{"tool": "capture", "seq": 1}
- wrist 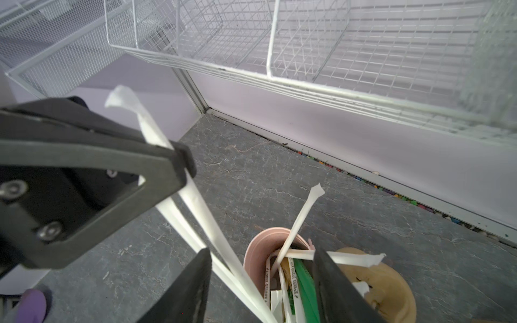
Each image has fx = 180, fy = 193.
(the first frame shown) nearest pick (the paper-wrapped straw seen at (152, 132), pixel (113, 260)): paper-wrapped straw seen at (152, 132)
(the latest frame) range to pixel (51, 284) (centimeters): 45
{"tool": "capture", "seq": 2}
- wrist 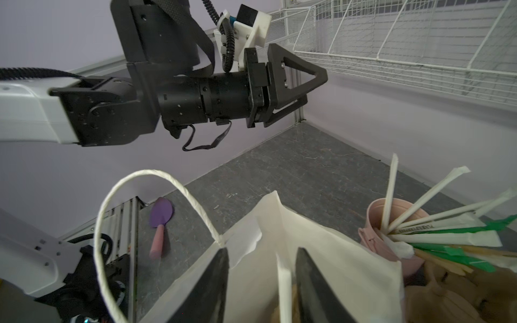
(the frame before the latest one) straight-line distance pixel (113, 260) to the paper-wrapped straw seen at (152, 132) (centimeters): 54
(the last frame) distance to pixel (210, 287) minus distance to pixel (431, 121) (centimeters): -36
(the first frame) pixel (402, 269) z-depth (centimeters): 28
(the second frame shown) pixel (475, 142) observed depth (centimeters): 38
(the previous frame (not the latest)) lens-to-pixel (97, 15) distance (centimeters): 41
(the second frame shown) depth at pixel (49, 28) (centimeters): 40
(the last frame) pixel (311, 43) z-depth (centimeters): 55
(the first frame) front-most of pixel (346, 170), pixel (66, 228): pixel (66, 228)
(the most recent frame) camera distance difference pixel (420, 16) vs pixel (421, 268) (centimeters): 6
